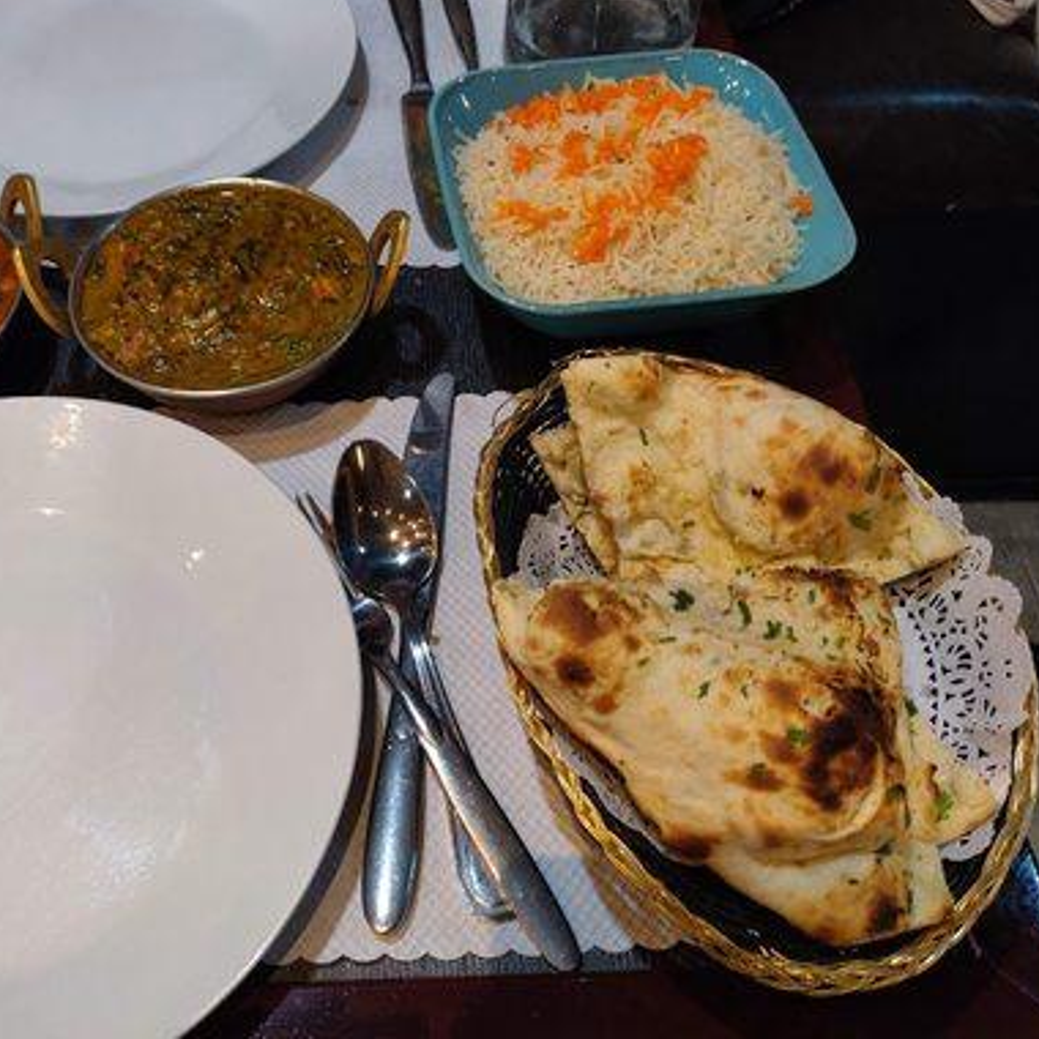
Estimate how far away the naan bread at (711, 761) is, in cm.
35.6
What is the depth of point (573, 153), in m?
0.559
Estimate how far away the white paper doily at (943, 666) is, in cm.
39.6
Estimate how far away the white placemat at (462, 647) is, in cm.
41.5
